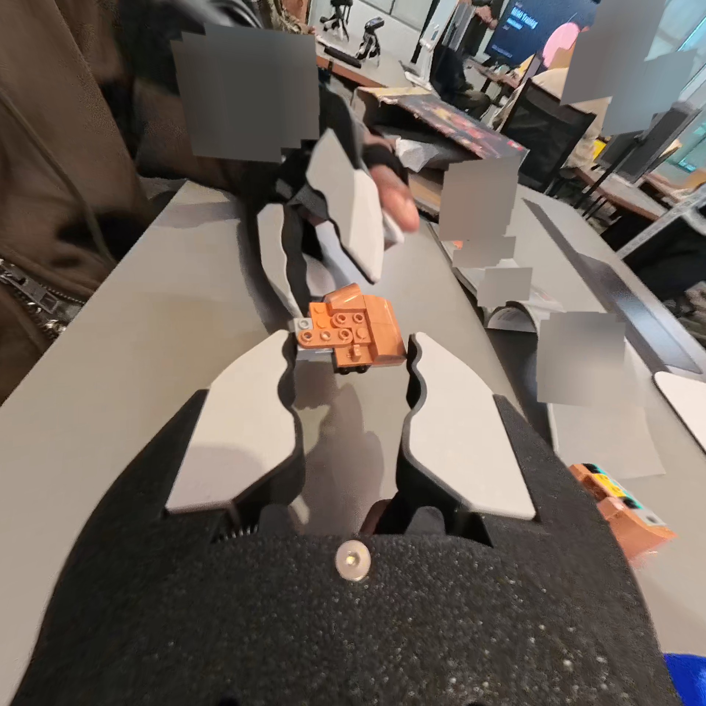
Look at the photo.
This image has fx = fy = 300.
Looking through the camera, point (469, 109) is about 342 centimetres away.
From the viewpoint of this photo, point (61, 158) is 19 centimetres away.
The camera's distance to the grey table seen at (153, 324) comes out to 19 centimetres.
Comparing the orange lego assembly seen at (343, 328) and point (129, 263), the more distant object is point (129, 263).
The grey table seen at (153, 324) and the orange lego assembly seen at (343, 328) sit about 14 centimetres from each other.
